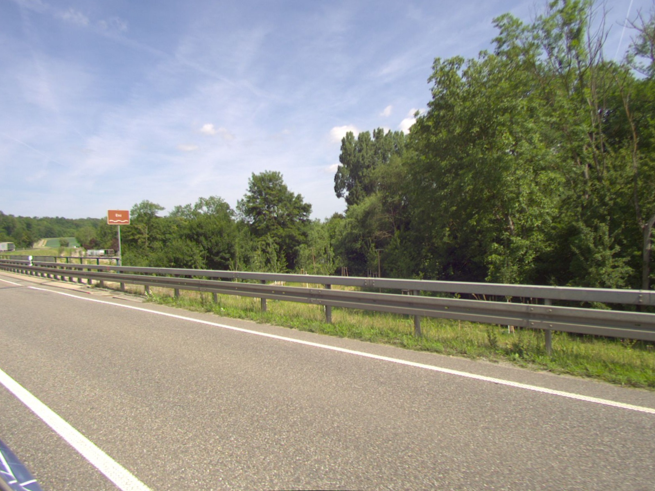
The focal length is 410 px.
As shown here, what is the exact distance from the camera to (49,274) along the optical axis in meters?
20.2

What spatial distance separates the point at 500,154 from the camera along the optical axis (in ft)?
74.4

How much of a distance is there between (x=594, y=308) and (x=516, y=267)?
24225mm

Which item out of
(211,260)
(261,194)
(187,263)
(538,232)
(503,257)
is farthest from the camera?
(261,194)

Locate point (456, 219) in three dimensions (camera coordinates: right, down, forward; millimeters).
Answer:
(10628, -2087, 33952)

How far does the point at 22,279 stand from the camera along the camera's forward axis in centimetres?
2324

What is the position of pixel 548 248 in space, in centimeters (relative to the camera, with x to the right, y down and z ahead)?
(1580, 20, 2965)

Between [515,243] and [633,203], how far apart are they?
38.8 ft

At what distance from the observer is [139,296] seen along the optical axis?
1346cm

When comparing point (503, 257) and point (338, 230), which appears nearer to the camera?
point (503, 257)

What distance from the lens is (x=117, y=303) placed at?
467 inches

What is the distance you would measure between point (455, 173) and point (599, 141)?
8.16 meters

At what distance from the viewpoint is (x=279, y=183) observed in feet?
211

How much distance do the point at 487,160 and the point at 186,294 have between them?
18.5 m

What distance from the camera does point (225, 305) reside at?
11.0 metres

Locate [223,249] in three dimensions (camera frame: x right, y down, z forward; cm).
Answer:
(-1279, 52, 4990)

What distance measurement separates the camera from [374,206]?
5826 centimetres

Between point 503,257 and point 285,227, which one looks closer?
point 503,257

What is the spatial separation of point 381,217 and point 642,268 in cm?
3620

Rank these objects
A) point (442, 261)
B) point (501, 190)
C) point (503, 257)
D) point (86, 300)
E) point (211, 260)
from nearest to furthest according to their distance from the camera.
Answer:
point (86, 300) → point (501, 190) → point (503, 257) → point (442, 261) → point (211, 260)

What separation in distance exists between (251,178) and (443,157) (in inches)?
1674

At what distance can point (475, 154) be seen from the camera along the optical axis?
22.3 metres
